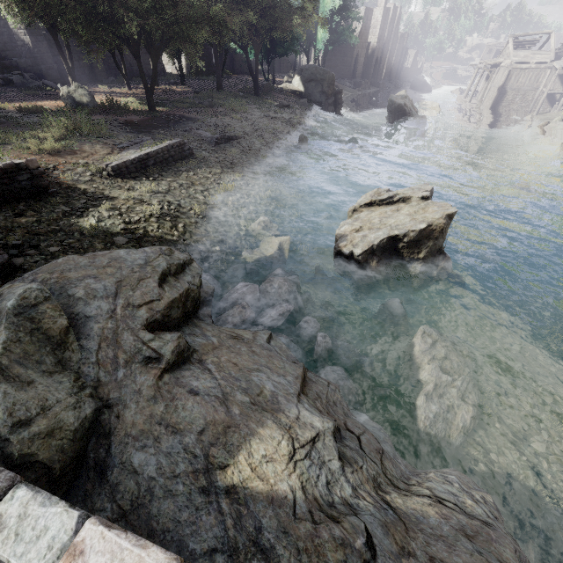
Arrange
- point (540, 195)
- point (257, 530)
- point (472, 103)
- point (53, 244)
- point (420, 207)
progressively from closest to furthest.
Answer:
point (257, 530)
point (53, 244)
point (420, 207)
point (540, 195)
point (472, 103)

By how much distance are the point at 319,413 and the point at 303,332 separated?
2.68 m

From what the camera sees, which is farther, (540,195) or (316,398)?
(540,195)

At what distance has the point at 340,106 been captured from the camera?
109ft

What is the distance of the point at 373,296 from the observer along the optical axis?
329 inches

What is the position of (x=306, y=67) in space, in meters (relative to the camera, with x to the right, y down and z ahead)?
(2.82, -24.09, 31.66)

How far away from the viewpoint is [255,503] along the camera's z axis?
2.59m

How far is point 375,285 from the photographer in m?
8.12

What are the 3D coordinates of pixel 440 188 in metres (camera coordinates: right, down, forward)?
(9.17, -5.36, 16.27)

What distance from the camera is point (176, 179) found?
10.1 metres

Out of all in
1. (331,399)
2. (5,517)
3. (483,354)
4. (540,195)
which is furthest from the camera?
(540,195)

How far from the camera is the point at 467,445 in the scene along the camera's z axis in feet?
17.0

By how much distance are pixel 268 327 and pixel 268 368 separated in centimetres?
211

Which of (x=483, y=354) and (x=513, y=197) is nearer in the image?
(x=483, y=354)

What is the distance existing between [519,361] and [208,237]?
858cm

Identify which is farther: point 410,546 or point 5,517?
point 410,546

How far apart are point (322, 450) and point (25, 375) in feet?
10.6

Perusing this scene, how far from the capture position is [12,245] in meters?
5.71

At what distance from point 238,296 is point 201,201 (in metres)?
4.67

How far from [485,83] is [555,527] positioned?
213 feet

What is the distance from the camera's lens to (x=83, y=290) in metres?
4.44

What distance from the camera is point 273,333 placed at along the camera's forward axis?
18.4 ft

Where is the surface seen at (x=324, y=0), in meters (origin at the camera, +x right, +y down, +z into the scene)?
(5.04, -33.20, 33.25)
